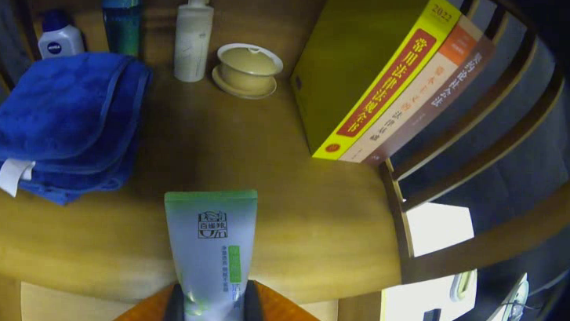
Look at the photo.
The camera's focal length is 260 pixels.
Camera distance of the folded blue towel near [63, 123] in mm? A rough figure will do. Tell me briefly. Answer: It's roughly 173 millimetres from the lens.
What's the depth of the wooden countertop near [317, 224] in this frame in mm? A rough figure will do. Tell me briefly. Answer: Roughly 300 millimetres.
I want to know how far the point at [350, 31] is from the camera. In mm, please. A rough figure will do. Tell me briefly. Answer: Looks like 262 millimetres.
Compute the depth of the point at [222, 302] in camera coordinates. In mm, please. A rough figure will do. Tell me briefly. Answer: About 106 millimetres.
